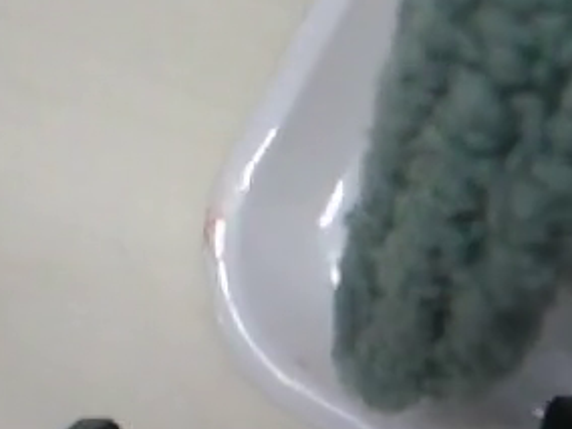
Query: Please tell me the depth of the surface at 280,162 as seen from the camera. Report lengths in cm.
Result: approx. 18.0 cm
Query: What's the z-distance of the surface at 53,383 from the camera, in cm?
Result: approx. 18.3 cm
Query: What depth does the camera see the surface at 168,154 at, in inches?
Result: approx. 7.3 in
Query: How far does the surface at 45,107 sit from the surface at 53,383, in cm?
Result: approx. 5.4 cm
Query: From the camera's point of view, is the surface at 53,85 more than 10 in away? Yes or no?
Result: no
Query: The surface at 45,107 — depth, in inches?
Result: approx. 7.7 in
